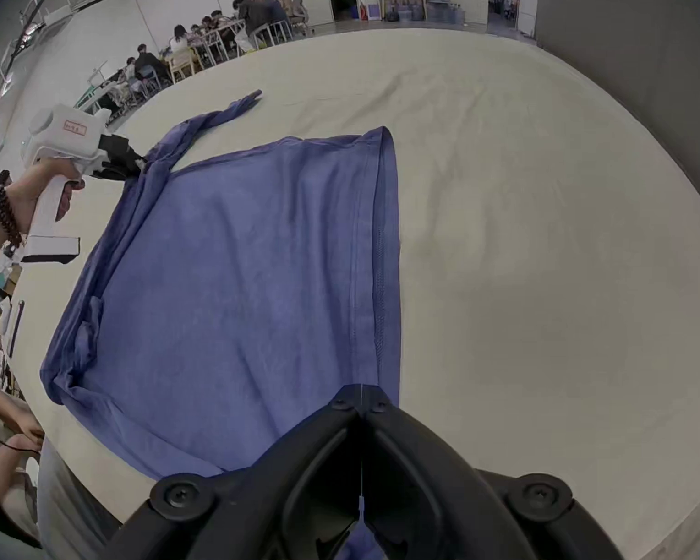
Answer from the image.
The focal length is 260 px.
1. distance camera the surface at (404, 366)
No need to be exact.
Its depth is about 156 mm.
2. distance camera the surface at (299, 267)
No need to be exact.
Its depth is about 204 mm.
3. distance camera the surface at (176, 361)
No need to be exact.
Its depth is about 183 mm.
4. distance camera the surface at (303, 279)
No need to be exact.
Its depth is about 198 mm.
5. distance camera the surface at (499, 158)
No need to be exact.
Its depth is about 237 mm.
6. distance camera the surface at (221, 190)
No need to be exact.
Its depth is about 274 mm.
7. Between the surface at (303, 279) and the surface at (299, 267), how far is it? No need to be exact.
Roughly 12 mm in a straight line.
